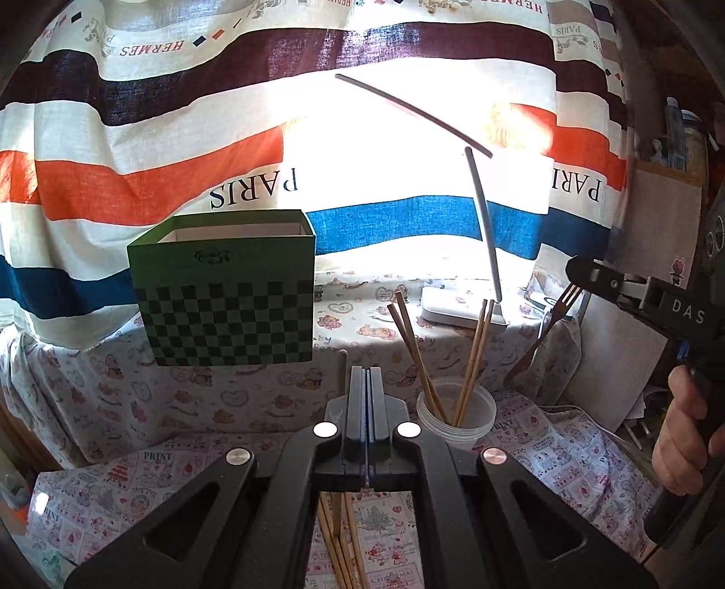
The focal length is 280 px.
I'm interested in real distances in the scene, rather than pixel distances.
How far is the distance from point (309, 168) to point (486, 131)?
0.245 metres

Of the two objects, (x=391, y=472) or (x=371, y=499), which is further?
(x=371, y=499)

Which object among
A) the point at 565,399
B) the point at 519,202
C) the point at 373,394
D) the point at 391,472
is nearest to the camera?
the point at 391,472

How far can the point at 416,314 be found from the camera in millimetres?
392

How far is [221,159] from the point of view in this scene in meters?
0.249

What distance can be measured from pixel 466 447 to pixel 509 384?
244 millimetres

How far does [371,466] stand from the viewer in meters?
0.071

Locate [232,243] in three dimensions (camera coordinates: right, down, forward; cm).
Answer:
(-10.3, -4.8, 20.3)

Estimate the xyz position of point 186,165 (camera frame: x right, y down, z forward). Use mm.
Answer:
(-180, -142, 221)

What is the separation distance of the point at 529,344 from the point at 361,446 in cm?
45.5

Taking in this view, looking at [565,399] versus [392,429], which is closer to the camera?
[392,429]

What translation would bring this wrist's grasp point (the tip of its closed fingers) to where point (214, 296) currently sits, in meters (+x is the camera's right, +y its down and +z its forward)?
(-0.128, -0.040, 0.089)

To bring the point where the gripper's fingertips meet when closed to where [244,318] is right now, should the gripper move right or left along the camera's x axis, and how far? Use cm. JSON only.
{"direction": "left", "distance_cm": 10.6}

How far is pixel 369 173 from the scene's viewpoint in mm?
350

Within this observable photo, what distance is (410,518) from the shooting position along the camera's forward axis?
0.246m

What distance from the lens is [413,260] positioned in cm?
42.3

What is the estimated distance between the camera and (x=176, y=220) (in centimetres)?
28.6

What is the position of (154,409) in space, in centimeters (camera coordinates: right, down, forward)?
(-27.1, 14.1, 27.1)

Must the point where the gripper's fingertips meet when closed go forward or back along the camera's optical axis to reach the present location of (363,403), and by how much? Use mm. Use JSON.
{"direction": "back", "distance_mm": 33}

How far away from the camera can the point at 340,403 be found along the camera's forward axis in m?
0.099

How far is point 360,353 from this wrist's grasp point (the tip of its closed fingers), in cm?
19.5

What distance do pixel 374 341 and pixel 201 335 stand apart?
7.59 inches

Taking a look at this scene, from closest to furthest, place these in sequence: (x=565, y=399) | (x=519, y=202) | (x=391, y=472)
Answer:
(x=391, y=472) < (x=519, y=202) < (x=565, y=399)

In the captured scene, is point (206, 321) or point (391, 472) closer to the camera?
point (391, 472)

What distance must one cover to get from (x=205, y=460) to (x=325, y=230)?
1.180 ft

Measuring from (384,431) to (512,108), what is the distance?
0.374 m

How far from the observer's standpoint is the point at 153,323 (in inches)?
8.34
